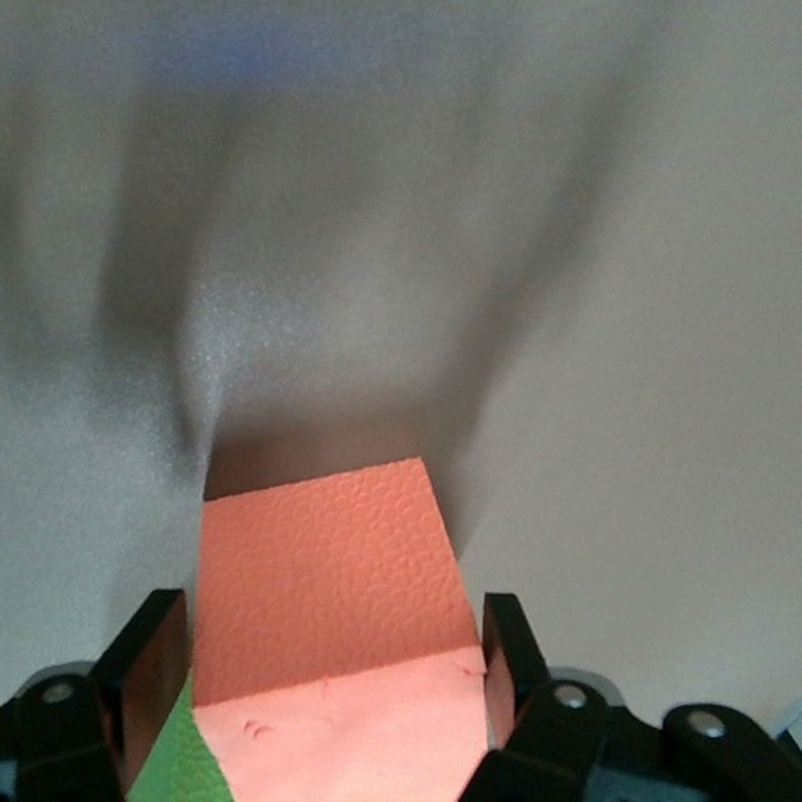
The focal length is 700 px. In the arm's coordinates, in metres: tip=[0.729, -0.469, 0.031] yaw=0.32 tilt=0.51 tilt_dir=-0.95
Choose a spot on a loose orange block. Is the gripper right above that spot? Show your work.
Loose orange block: pixel (320, 569)
Spot straight below the gripper: (335, 641)
Gap right in the image ≈ -0.001 m
Gap up in the image ≈ 0.026 m
Image right, in the arm's axes = (cos(yaw), sin(yaw)) = (cos(0.32), sin(0.32)) = (0.949, 0.315)
Image up, in the arm's axes = (-sin(yaw), cos(yaw)) = (-0.315, 0.949)
Move = gap right × image right + gap up × image up = -0.001 × (0.949, 0.315) + 0.026 × (-0.315, 0.949) = (-0.009, 0.024) m
Target = tip + move = (0.729, -0.469) + (-0.009, 0.024) = (0.720, -0.445) m
Distance to move = √((-0.009)² + 0.024²) = 0.026 m
Lined up (within 0.02 m)? 0.026 ≥ 0.02, so no
